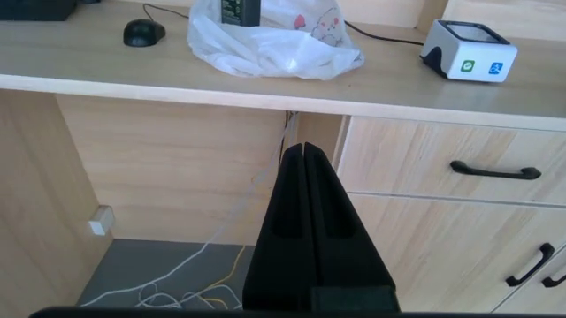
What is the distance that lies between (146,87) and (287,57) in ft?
0.575

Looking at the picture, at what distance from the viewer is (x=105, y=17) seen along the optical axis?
1.972 feet

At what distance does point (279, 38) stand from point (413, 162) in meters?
0.255

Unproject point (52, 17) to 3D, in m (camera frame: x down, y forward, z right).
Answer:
(-0.287, 0.546, -0.428)

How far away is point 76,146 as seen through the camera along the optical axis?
0.966m

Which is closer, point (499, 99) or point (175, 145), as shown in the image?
point (499, 99)

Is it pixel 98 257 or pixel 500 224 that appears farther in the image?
pixel 98 257

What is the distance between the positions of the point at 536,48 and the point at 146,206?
1.304 meters

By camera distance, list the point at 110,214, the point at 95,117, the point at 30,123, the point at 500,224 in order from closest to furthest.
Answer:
the point at 500,224, the point at 30,123, the point at 95,117, the point at 110,214

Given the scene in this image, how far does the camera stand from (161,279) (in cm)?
114.8

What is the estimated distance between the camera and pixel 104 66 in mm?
394

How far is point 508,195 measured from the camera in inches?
17.85

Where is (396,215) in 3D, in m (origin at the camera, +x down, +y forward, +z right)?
(0.079, 0.479, 0.196)

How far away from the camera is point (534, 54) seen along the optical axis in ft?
2.008

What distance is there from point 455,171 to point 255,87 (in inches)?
12.06

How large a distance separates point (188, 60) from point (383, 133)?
0.990 feet

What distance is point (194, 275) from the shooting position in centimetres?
116.9

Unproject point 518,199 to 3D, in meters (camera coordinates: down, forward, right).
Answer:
(0.049, 0.458, 0.385)

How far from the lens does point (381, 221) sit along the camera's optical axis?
19.20 inches

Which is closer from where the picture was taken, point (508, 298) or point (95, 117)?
point (508, 298)

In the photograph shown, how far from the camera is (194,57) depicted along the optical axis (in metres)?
0.444

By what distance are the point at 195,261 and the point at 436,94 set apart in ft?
3.624

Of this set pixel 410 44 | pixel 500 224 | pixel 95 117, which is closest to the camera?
pixel 500 224
